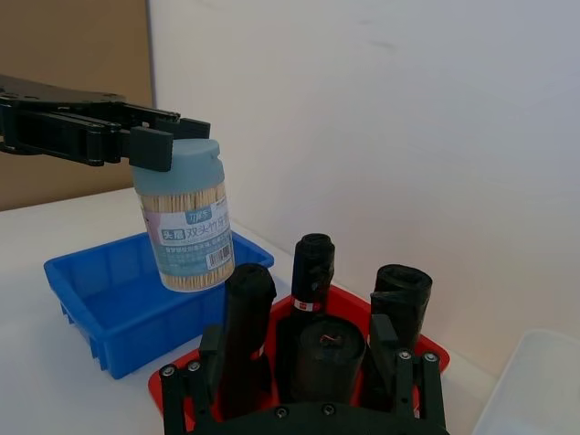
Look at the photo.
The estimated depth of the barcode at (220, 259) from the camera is 8.5in.
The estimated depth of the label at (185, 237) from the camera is 7.8in.
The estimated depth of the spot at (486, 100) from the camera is 14.5in.
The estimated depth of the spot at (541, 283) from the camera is 14.8in.
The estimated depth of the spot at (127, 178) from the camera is 34.0in.
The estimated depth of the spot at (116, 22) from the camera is 28.4in.
